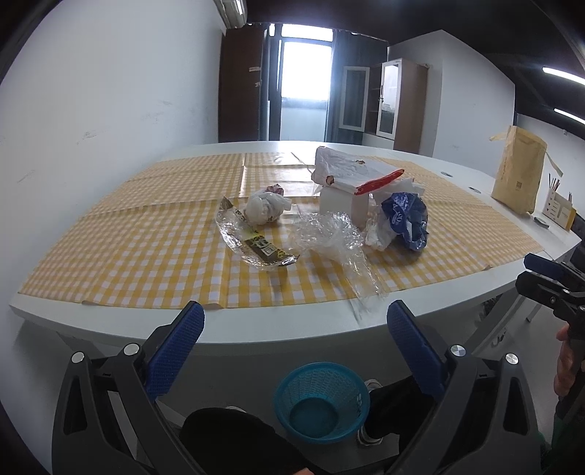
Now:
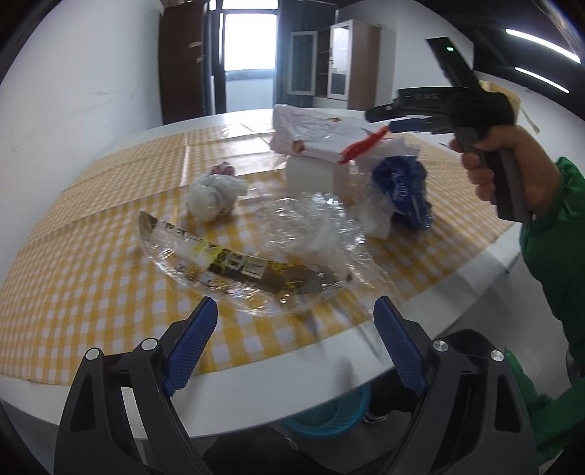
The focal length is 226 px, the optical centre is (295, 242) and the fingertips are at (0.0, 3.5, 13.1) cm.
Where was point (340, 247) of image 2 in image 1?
[344, 247]
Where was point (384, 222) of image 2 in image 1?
[384, 239]
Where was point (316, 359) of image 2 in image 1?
[315, 311]
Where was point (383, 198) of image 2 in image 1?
[385, 222]
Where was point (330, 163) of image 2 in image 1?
[350, 194]
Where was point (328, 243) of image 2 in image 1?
[336, 243]
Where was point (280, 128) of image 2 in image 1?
[319, 164]
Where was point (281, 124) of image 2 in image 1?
[320, 162]
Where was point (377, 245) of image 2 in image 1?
[376, 255]
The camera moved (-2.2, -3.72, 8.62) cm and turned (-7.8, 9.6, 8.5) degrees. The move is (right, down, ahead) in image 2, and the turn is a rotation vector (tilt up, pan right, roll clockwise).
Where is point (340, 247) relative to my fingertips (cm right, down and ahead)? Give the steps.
Match in image 1: (344, 247)
Lens distortion: small
Without the rotation = (344, 247) rotated by (7.8, -9.6, -8.5) degrees = (304, 212)
Shift in x = 304 - 340 = -36 px
Pixels from centre = 304 - 295 = 9 px
Depth = (focal length * move right - pixels from centre * move ahead) / shift = (226 * (-2.2) - 9 * 8.62) / (-36) = (-497.2 - 77.58) / (-36) = -574.78 / (-36) = 16.0 cm
Right of the camera = (x - centre x) * depth / focal length = (340 - 295) * 16.0 / 226 = 3.2 cm
Down from the camera = (y - centre y) * depth / focal length = (247 - 242) * 16.0 / 226 = 0.4 cm
From the fingertips = (right, down, depth) - fingertips = (3.2, 0.4, 16.0) - (0.0, 3.5, 13.1) = (3.2, -3.1, 2.9) cm
Between the fingers? no
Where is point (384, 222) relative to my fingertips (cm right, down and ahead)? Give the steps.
Match in image 1: (384, 239)
Lens distortion: small
Without the rotation = (384, 239) rotated by (7.8, -9.6, -8.5) degrees = (340, 199)
Shift in x = 340 - 384 = -44 px
Pixels from centre = 340 - 295 = 45 px
Depth = (focal length * move right - pixels from centre * move ahead) / shift = (226 * (-2.2) - 45 * 8.62) / (-44) = (-497.2 - 387.9) / (-44) = -885.1 / (-44) = 20.1 cm
Right of the camera ~ 8.5 cm
Down from the camera ~ -1.9 cm
From the fingertips = (right, down, depth) - fingertips = (8.5, -1.9, 20.1) - (0.0, 3.5, 13.1) = (8.5, -5.4, 7.0) cm
Between the fingers? no
